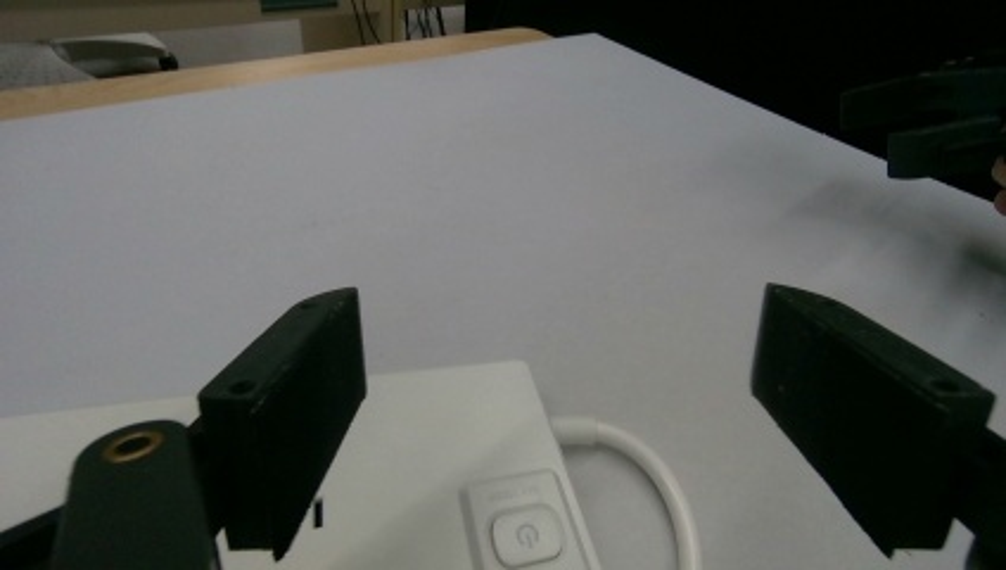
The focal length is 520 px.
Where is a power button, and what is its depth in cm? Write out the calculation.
Location: (520, 535)
Edges: (492, 545), (561, 528)
Apparent span = sqrt((561 - 492)^2 + (545 - 528)^2) = 71 px
Physical span ≈ 1.9 cm
Depth = focal length * physical span / apparent span = 520 * 1.9 / 71 = 13.9 cm
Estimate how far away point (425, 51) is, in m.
0.504
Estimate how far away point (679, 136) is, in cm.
40.1
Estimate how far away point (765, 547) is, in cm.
16.8
